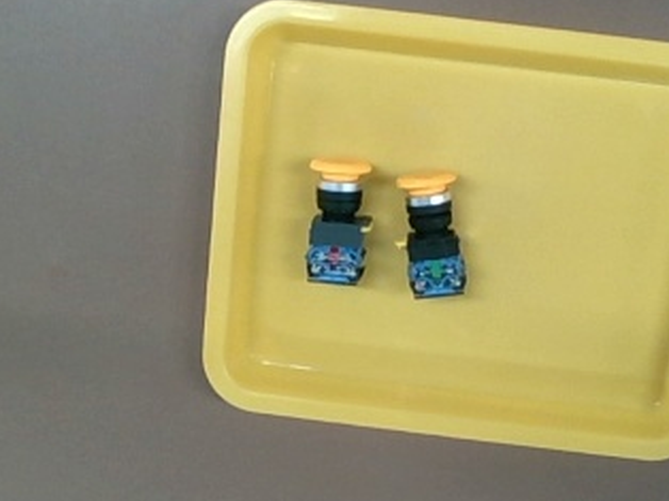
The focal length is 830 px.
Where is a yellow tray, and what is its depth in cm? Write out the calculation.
Position in the image: (565, 372)
Edge pixels: (454, 436), (504, 23)
Span in pixels = √((504 − 454)² + (436 − 23)²) = 416 px
Actual span ≈ 26.3 cm
Depth = focal length × actual span / span in pixels = 830 × 26.3 / 416 = 52.5 cm
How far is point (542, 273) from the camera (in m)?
0.544
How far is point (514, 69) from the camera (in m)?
0.522
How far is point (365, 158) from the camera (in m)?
0.536
